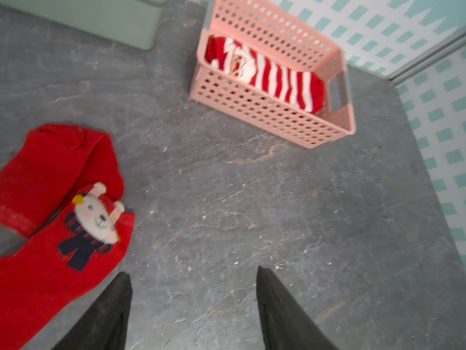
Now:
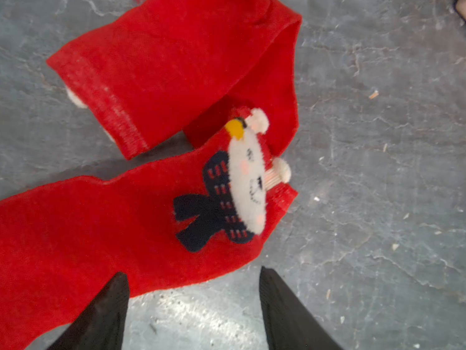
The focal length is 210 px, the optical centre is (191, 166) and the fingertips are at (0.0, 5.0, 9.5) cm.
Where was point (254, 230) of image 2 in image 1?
[109, 242]
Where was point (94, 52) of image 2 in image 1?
out of view
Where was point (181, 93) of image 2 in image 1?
[48, 192]
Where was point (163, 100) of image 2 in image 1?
[39, 200]
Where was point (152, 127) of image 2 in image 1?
[37, 216]
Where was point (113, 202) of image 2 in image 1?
[23, 263]
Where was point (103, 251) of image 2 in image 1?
[25, 296]
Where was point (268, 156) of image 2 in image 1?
[110, 203]
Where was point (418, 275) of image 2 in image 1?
[222, 226]
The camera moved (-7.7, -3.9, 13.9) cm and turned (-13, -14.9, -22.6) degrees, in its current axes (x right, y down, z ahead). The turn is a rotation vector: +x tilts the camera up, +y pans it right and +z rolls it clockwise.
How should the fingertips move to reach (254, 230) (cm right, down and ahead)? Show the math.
Same point in image 1: (109, 242)
Lens distortion: small
Without the rotation = (109, 242) rotated by (13, 14.9, 22.6) degrees = (157, 166)
Disparity in x = 157 − 254 = -97 px
Pixels from centre = 157 − 191 = -34 px
Depth = (focal length × move right − pixels from centre × move ahead) / disparity = (210 × (-7.7) − (-34) × 13.9) / (-97) = (-1617 − (-472.6)) / (-97) = -1144.4 / (-97) = 11.8 cm
Right of the camera ≈ 3.5 cm
Down from the camera ≈ 3.4 cm
From the fingertips = (right, down, depth) − fingertips = (3.5, 3.4, 11.8) − (0.0, 5.0, 9.5) = (3.5, -1.6, 2.3) cm
Would the fingertips close on that exact spot? no
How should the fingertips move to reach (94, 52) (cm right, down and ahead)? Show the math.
Same point in image 1: out of view, so can't triangulate
Estimated depth ≈ 11.7 cm
Right of the camera ≈ -5.4 cm
Down from the camera ≈ -6.0 cm
From the fingertips = (right, down, depth) − fingertips = (-5.4, -6.0, 11.7) − (0.0, 5.0, 9.5) = (-5.4, -11.0, 2.2) cm
Would the fingertips close on that exact spot? no
